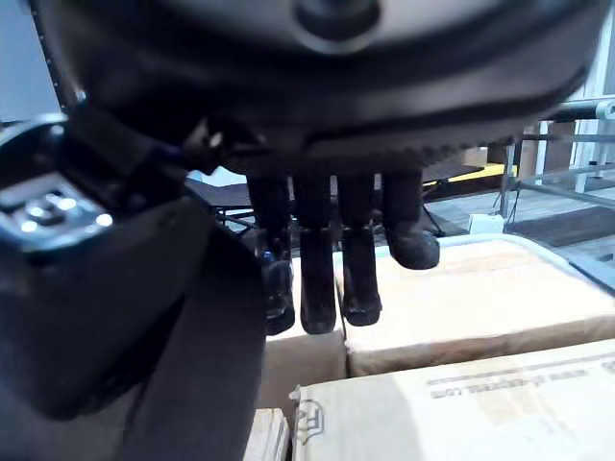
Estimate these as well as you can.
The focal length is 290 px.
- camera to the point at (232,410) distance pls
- 6.3 cm
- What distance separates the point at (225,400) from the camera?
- 6.2 cm
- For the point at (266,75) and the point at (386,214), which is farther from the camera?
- the point at (386,214)
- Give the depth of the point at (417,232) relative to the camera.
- 10.0 cm
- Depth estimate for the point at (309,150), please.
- 6.1 cm
